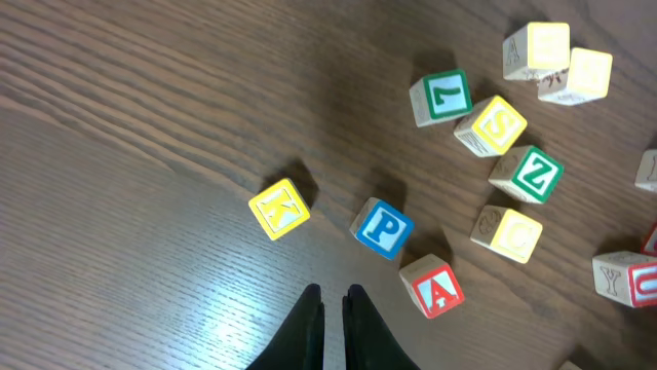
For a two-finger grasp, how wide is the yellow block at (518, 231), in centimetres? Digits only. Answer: 2.9
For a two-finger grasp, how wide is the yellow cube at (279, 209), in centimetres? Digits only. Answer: 3.1
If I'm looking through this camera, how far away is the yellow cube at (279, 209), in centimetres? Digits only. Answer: 21.5
